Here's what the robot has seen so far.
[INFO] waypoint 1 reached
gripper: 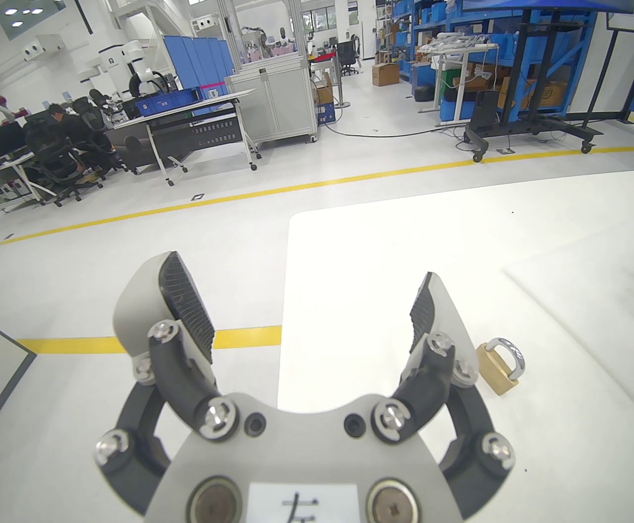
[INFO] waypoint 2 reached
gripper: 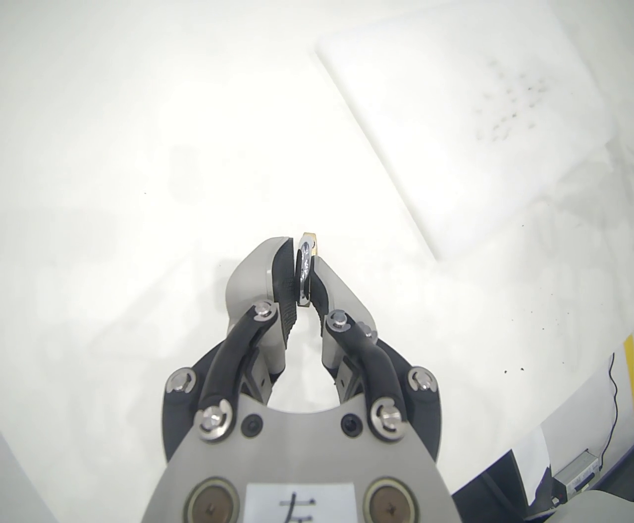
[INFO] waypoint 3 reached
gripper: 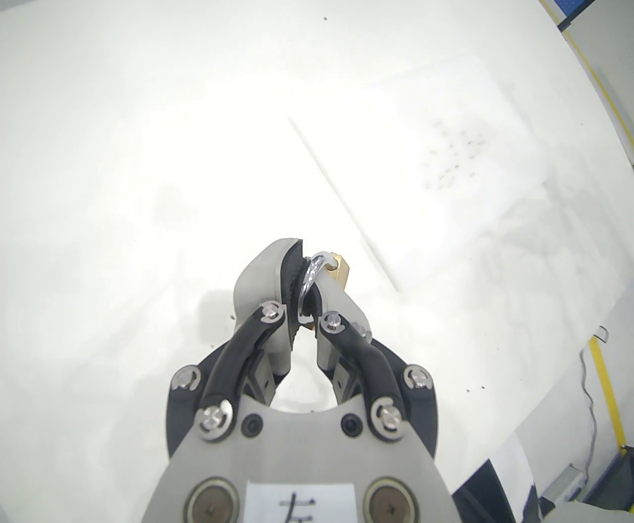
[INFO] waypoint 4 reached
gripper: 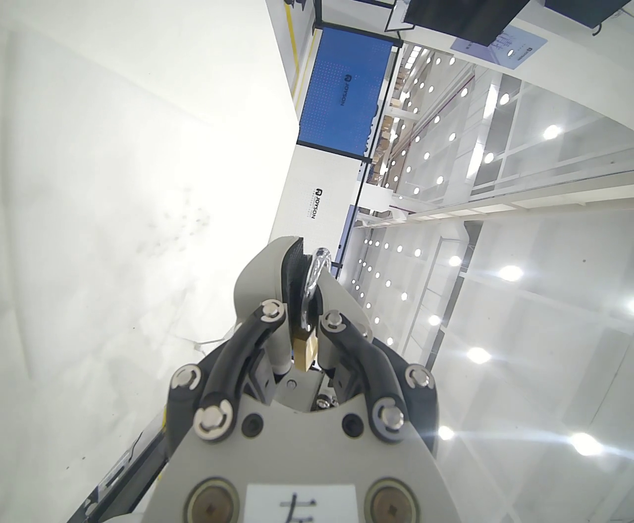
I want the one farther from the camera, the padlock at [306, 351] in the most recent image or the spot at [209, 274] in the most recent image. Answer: The spot at [209, 274] in the most recent image sits farther back.
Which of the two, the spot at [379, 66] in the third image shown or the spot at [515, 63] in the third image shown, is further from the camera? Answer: I think the spot at [515, 63] in the third image shown.
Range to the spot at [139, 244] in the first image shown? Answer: It's 6.6 feet away.
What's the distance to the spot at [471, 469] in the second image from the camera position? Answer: Roughly 0.7 feet.
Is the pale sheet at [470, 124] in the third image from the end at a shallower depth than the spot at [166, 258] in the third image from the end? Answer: no
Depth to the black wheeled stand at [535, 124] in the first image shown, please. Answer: 6.6 feet, roughly.
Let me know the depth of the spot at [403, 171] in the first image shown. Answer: 7.1 feet.
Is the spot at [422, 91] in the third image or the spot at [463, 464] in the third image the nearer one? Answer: It looks like the spot at [463, 464] in the third image is nearer.
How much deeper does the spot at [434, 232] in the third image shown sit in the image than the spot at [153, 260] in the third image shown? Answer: By about 0.2 feet.
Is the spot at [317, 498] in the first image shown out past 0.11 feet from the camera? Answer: yes
